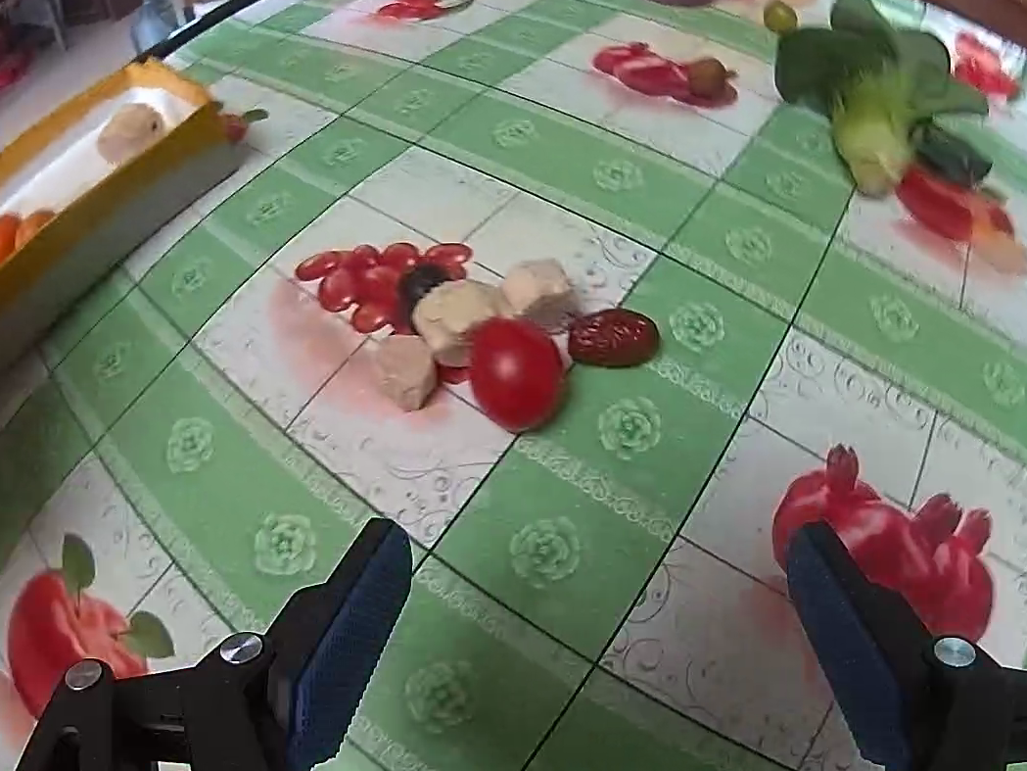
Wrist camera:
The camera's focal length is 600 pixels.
Estimate the distance between the camera and the red tomato at x=514, y=361.
Answer: Estimated at 17 cm.
The red tomato at x=514, y=361: how wide?
Answer: Best guess: 3 cm.
